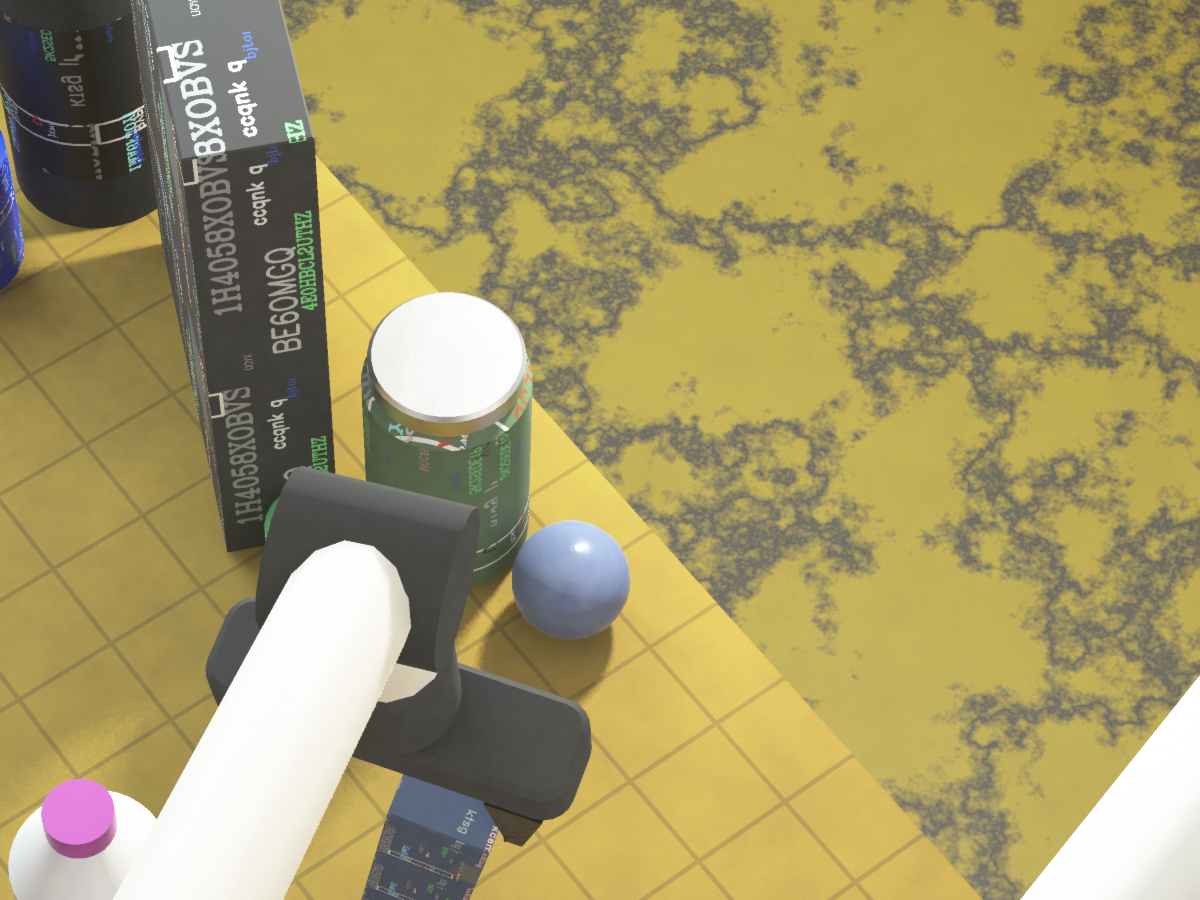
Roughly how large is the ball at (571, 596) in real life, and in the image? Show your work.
True size ≈ 5.5 cm
Edge pixels: (571, 521), (571, 639)
Size in the image = 639 - 521 = 118 px
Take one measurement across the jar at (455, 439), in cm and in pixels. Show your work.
True size ≈ 7.6 cm
Edge pixels: (364, 439), (530, 439)
Size in the image = 530 - 364 = 166 px
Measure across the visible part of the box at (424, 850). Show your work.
True size ≈ 4.2 cm
Edge pixels: (380, 836), (481, 870)
Size in the image = √((481 - 380)² + (870 - 836)²) = 107 px
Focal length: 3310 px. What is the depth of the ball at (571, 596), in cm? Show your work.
Depth = focal length · true size / size in the image = 3310 · 5.5 / 118 = 154.3 cm
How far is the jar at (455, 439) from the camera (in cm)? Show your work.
Depth = focal length · true size / size in the image = 3310 · 7.6 / 166 = 151.5 cm
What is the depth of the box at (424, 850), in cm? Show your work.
Depth = focal length · true size / size in the image = 3310 · 4.2 / 107 = 129.9 cm
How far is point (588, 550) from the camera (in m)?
1.539
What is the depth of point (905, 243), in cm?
259.9
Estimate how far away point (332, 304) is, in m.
1.679
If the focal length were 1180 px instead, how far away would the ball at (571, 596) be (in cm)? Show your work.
Depth = focal length · true size / size in the image = 1180 · 5.5 / 118 = 55.0 cm
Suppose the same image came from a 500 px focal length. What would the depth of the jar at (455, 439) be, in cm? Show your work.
Depth = focal length · true size / size in the image = 500 · 7.6 / 166 = 22.9 cm
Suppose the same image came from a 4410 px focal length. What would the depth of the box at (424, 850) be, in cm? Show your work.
Depth = focal length · true size / size in the image = 4410 · 4.2 / 107 = 173.1 cm
